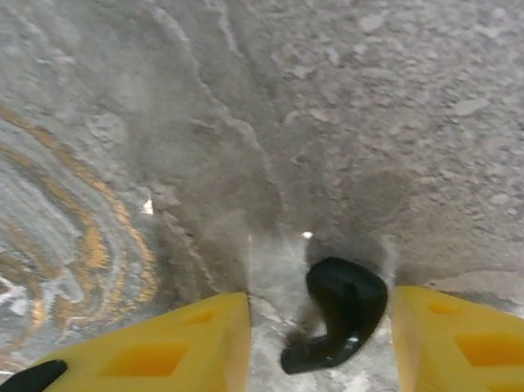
<question>To carry something from the marble over to the black earbud near (351, 295), which direction in the camera image does the arm travel, right or left? Format: JSON</question>
<answer>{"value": "right"}</answer>
<question>If every pixel's x is replaced by image width minus x, does the marble then sit to the right or left of the black earbud near (351, 295)? Format: JSON</question>
<answer>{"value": "right"}</answer>
<question>If this photo were turned upside down, which would then appear lower in it: the marble or the black earbud near (351, 295)? Format: JSON</question>
<answer>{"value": "the marble"}</answer>
<question>Rotate this image 180 degrees: would the black earbud near (351, 295) then appear higher than the marble? Format: JSON</question>
<answer>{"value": "yes"}</answer>
